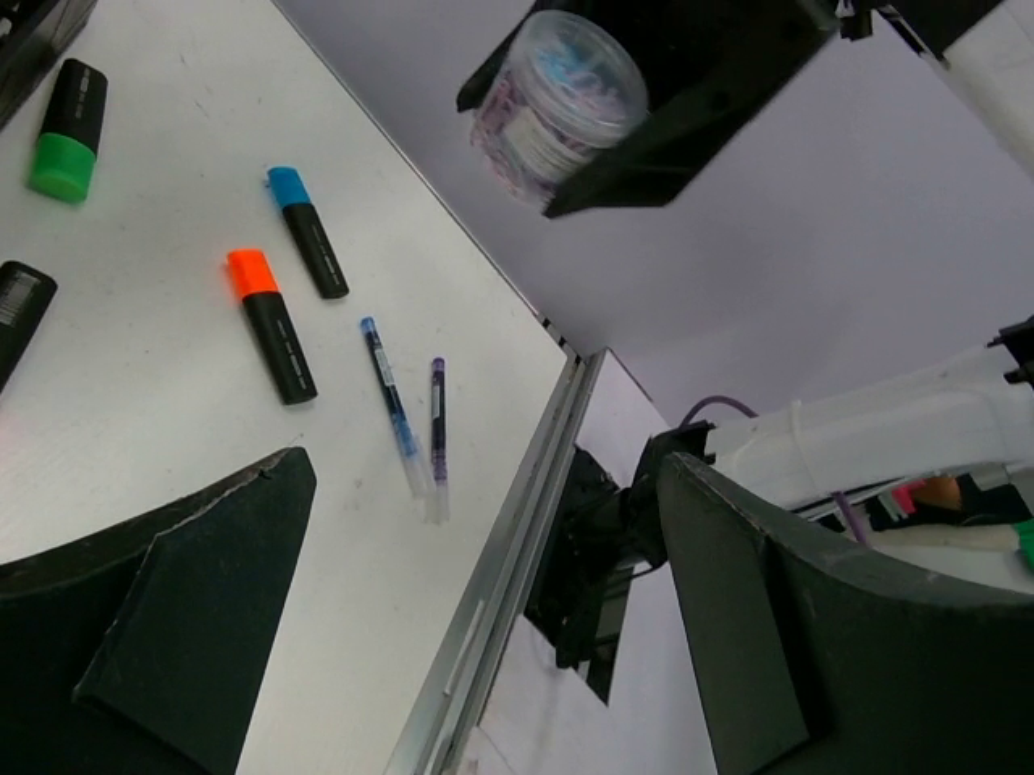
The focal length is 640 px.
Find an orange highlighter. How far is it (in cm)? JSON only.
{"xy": [260, 297], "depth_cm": 40.0}
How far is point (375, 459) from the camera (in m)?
0.432
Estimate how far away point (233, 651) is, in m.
0.110
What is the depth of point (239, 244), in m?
0.426
